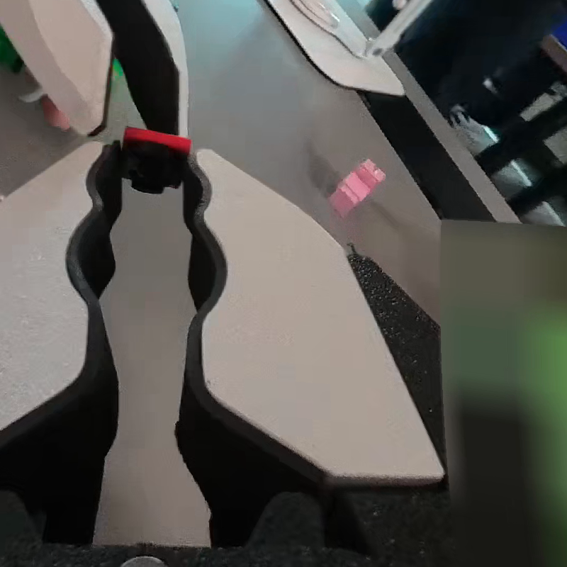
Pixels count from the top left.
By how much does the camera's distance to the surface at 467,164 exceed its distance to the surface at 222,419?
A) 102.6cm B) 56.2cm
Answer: B)
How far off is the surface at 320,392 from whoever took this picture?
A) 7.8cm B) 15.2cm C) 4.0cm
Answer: A)
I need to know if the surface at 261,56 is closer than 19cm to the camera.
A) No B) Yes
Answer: A)
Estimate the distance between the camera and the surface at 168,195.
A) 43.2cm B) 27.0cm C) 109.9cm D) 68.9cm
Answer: B)
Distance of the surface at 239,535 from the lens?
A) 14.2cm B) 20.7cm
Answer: B)
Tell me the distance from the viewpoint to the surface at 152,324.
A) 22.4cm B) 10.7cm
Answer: A)
